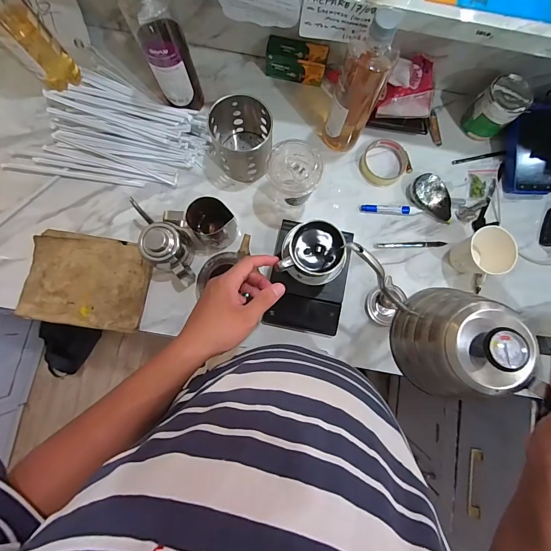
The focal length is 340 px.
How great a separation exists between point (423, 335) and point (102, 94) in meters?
0.687

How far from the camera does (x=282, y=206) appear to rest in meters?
0.622

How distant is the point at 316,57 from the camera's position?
0.593 metres

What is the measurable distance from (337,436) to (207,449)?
0.350ft

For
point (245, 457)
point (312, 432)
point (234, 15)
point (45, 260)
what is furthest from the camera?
point (45, 260)

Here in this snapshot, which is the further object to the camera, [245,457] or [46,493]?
[46,493]

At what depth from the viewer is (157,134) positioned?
595 mm

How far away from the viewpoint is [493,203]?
615mm

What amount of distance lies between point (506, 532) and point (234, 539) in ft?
0.945

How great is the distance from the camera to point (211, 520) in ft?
0.667

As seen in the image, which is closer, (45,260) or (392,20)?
(392,20)

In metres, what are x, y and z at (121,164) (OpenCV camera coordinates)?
(-0.287, -0.210, 0.627)

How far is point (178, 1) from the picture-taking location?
1.809 ft

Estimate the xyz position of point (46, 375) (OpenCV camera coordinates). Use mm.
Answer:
(-891, 383, 1385)

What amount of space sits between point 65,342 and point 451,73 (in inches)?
54.77

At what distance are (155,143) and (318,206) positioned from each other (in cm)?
32.1

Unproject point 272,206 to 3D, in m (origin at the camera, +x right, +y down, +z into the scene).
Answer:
(-0.004, -0.131, 0.623)

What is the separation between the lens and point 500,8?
39.2cm

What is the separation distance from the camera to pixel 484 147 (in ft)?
2.093

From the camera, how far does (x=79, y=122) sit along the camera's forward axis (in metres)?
0.615

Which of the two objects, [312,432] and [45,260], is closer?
[312,432]

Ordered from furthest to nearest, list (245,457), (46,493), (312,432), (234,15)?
1. (234,15)
2. (46,493)
3. (312,432)
4. (245,457)

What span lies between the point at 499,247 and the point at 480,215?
10.2cm
